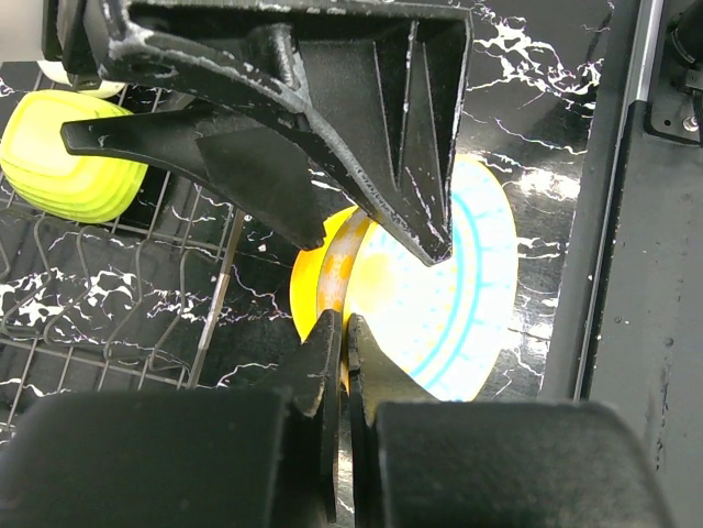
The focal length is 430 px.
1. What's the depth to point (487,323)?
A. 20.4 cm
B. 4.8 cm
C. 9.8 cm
A
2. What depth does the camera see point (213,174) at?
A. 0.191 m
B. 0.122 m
A
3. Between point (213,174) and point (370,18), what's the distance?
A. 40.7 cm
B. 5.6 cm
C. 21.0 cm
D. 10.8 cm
D
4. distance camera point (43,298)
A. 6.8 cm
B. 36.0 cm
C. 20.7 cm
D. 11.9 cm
B
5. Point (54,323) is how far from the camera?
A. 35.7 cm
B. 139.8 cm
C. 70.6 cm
A
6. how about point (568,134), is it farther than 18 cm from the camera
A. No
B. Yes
B
